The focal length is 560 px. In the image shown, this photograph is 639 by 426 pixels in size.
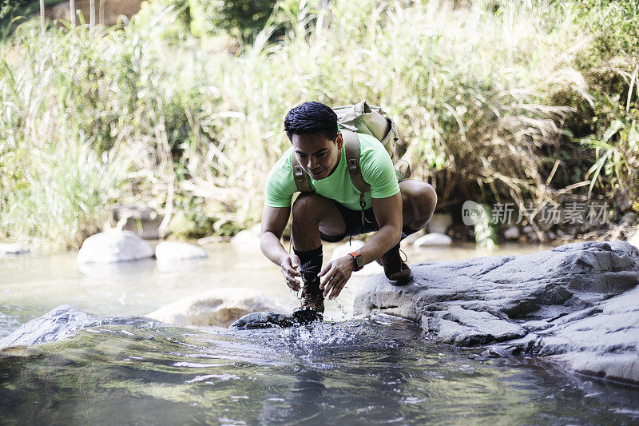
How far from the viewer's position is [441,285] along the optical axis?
10.2 ft

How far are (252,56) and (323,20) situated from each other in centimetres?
128

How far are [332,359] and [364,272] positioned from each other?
9.80 feet

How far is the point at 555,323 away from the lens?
2488mm

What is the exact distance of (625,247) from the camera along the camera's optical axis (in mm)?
3053

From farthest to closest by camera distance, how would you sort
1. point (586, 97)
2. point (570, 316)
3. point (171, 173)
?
point (171, 173) > point (586, 97) > point (570, 316)

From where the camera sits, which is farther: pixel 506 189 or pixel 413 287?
pixel 506 189

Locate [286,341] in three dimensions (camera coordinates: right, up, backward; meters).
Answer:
(-0.15, -0.58, -2.55)

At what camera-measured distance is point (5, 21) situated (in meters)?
7.25

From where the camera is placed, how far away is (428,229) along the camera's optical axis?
7488 millimetres

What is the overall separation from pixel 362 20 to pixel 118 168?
3.70 meters

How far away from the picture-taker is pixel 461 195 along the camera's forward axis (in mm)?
7480

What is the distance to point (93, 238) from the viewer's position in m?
6.16

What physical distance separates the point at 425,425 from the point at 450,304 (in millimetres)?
1400

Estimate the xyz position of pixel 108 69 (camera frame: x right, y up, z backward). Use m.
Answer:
(-3.03, 2.06, -8.07)

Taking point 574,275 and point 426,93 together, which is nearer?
point 574,275

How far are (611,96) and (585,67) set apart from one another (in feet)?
1.51

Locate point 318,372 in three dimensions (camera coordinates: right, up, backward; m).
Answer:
(0.00, -0.58, -2.06)

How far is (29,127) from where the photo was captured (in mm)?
7320

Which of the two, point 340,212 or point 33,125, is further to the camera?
point 33,125

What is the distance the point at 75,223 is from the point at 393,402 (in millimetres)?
5868

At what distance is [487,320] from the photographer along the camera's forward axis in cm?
263

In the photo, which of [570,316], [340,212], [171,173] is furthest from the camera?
[171,173]
